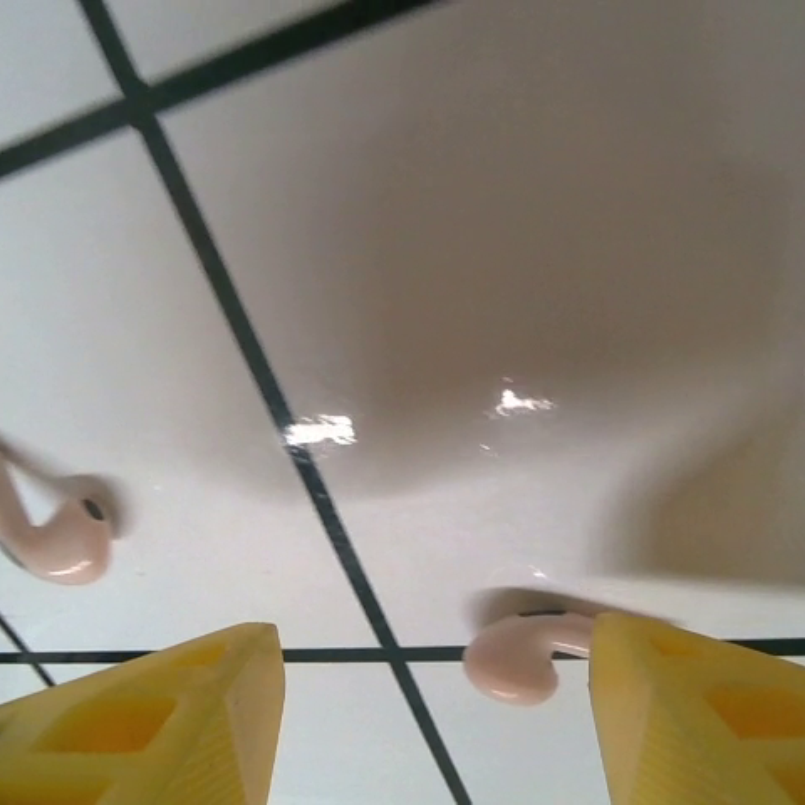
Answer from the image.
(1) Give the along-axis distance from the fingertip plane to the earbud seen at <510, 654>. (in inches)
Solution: 0.4 in
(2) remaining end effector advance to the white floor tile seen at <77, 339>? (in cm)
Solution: 3.2 cm
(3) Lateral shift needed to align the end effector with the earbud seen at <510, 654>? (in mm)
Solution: right: 13 mm
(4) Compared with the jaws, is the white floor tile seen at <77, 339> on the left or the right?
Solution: left
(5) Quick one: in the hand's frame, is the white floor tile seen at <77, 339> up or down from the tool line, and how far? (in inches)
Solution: up: 1.4 in
